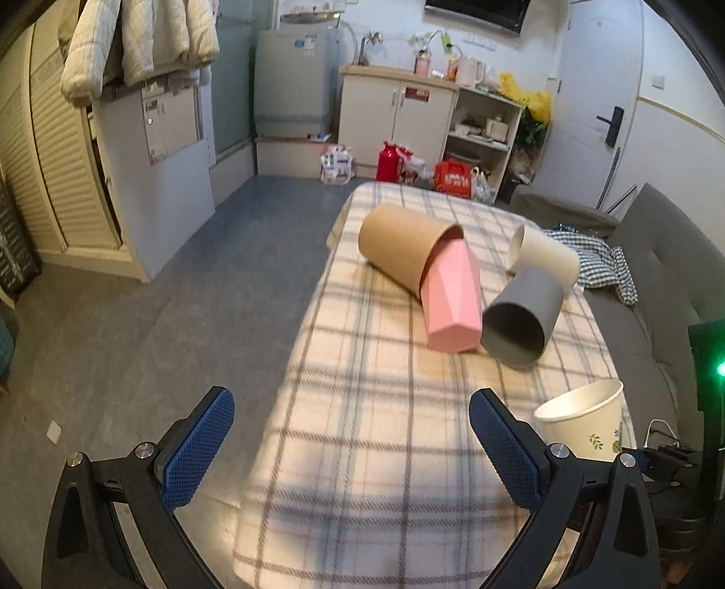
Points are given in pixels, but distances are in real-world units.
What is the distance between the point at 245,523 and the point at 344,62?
91.56 inches

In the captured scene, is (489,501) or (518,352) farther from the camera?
(518,352)

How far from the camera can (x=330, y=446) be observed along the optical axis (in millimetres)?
183

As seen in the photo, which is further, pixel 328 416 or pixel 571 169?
pixel 571 169

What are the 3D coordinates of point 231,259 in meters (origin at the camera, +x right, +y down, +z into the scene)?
(-0.554, -0.154, 1.124)

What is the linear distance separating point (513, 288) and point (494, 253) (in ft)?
0.579

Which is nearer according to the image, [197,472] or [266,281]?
[197,472]

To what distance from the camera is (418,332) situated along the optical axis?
0.273 m

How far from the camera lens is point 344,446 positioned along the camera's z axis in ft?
0.606

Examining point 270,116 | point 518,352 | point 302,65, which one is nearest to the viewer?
point 518,352

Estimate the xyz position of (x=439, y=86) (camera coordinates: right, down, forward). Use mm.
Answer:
(495, -1313, 1407)

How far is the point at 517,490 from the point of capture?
0.205 feet

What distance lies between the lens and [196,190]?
1.178 meters

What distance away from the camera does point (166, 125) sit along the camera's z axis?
2.642 ft

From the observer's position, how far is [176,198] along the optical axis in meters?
1.032

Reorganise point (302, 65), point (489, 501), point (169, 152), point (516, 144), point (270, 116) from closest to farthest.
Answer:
point (489, 501), point (169, 152), point (302, 65), point (270, 116), point (516, 144)

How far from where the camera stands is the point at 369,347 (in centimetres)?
25.4

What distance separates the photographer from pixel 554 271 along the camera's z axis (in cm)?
32.3

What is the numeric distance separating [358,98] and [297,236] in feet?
3.481

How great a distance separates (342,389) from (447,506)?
125 millimetres

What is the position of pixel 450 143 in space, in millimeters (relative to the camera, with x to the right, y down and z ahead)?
(641, -1102, 1806)

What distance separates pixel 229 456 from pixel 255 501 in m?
0.573

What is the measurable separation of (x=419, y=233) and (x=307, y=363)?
15.6 cm
